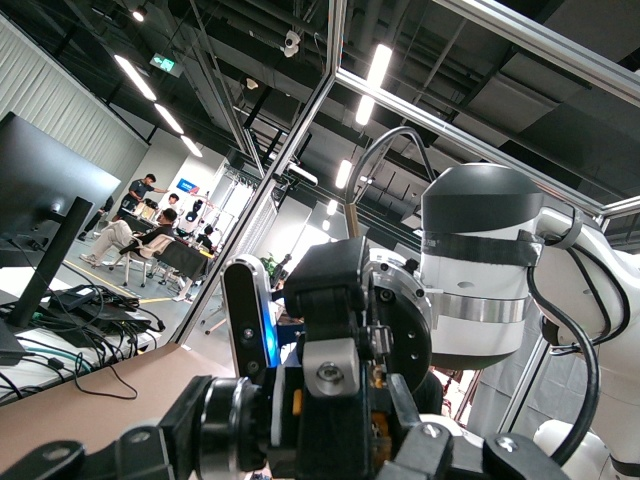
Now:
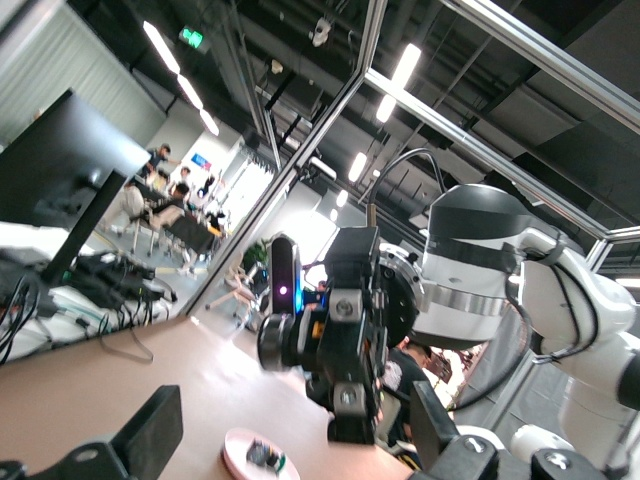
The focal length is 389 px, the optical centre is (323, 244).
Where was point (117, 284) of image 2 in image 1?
[94, 319]
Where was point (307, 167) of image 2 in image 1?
[286, 176]
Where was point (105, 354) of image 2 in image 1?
[80, 397]
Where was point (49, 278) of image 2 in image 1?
[16, 321]
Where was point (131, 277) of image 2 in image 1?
[111, 310]
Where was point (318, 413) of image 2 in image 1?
hidden
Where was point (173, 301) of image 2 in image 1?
[161, 331]
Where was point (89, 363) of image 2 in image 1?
[61, 409]
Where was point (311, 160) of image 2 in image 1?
[289, 168]
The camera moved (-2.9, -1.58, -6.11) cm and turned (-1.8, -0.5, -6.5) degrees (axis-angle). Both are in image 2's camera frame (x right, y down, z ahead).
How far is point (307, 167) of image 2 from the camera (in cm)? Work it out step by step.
Same point in image 1: (286, 176)
Lens distortion: small
Without the rotation = (286, 176) rotated by (1.8, 0.5, 6.5) degrees = (298, 160)
Shift in x = 298 - 307 = -9 px, too small to triangulate
Depth by eye ≈ 147.8 cm
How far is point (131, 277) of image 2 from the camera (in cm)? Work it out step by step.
Same point in image 1: (111, 310)
Lens distortion: small
Without the rotation = (111, 310) rotated by (1.8, 0.5, 6.5) degrees = (111, 273)
Shift in x = 111 - 131 = -20 px
Pixels from centre = 111 - 323 = -212 px
Depth = (focal length × move right - pixels from centre × move ahead) / shift = (389 × (-2.9) - (-212) × (-6.11)) / (-20) = (-1128.1 - 1295.32) / (-20) = -2423.42 / (-20) = 121.2 cm
